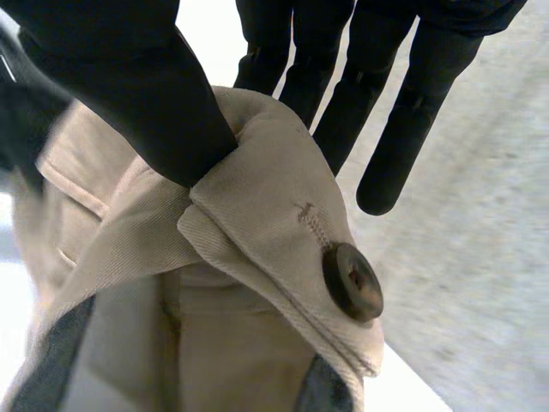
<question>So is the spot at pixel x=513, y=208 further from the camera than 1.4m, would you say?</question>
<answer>no</answer>
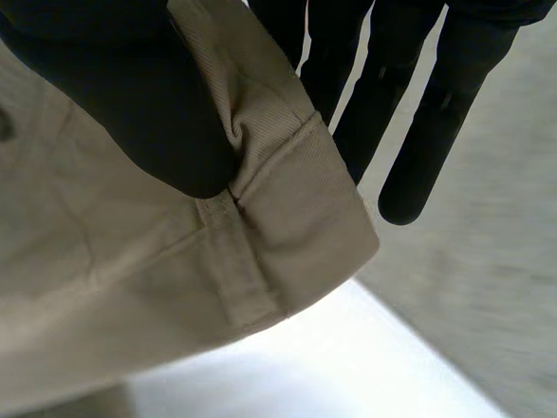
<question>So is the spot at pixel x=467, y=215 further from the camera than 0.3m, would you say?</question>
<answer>yes</answer>
